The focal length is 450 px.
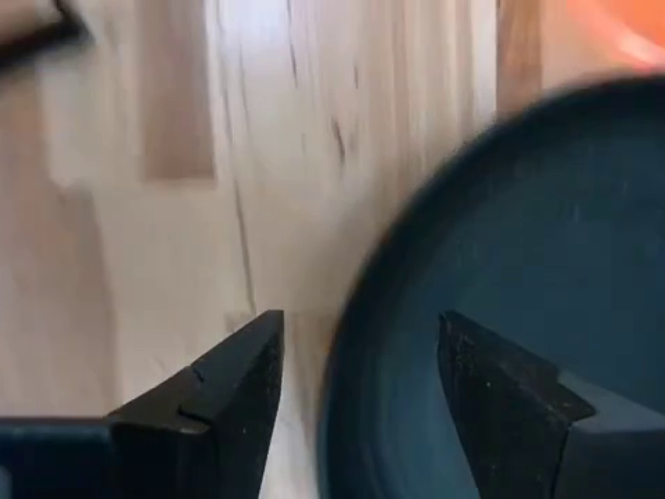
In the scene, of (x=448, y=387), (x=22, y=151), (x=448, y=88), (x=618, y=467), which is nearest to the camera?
(x=618, y=467)

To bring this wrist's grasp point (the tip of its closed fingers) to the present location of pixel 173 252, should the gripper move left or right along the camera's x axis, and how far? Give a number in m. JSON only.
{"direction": "left", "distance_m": 0.056}

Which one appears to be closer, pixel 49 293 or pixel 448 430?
pixel 49 293

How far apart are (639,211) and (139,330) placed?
0.171 meters

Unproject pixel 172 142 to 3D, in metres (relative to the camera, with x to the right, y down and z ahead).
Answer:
(-0.047, -0.031, 0.130)

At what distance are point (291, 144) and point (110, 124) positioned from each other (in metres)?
0.052

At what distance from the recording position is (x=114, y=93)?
0.414ft

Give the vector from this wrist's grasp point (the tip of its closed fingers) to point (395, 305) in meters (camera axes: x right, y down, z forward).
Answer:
(0.012, -0.002, 0.038)

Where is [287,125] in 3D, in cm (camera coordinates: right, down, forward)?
(-1.4, -3.8, 13.6)

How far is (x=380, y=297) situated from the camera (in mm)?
146

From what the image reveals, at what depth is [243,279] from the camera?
0.452 ft

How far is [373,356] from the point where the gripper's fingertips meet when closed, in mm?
42

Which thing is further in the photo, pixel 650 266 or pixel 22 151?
pixel 650 266

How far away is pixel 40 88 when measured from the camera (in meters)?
0.122

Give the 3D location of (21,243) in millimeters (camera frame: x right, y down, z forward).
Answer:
(-88, -2, 125)

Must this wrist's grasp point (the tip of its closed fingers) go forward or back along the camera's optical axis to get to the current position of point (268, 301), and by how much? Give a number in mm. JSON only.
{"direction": "forward", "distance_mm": 31}

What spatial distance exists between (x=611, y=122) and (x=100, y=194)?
0.162 meters

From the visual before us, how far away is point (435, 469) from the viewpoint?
0.156 m

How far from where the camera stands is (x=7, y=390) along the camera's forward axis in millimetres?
127

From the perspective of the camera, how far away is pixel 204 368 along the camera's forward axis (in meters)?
0.072

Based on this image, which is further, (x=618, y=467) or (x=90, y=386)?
(x=90, y=386)

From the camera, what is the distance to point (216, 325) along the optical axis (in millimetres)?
138

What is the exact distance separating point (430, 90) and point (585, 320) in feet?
0.318

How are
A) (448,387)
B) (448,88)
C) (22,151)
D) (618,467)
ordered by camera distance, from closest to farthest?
(618,467) < (448,387) < (22,151) < (448,88)

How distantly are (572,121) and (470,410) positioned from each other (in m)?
0.108

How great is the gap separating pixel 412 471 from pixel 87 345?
114 millimetres

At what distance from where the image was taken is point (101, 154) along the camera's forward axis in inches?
5.00
